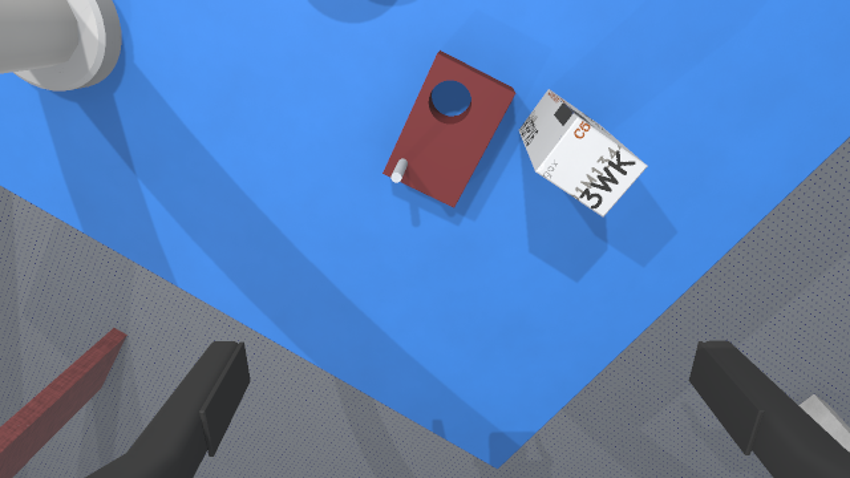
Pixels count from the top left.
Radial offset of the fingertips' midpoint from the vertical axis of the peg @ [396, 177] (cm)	5
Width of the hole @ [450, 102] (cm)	3
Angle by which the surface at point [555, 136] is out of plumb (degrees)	1
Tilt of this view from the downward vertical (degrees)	24
